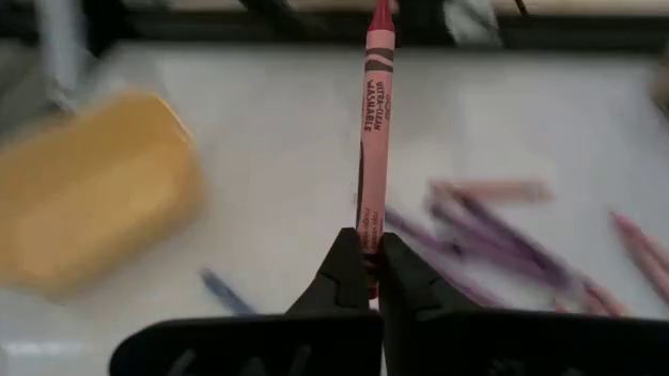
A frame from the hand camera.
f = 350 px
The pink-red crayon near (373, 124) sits 3.9 inches from the camera.
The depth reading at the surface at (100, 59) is 16.2 inches.
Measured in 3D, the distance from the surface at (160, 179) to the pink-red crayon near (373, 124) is 10.0 inches.
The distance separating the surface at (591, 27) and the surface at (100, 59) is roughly 22.2 inches.
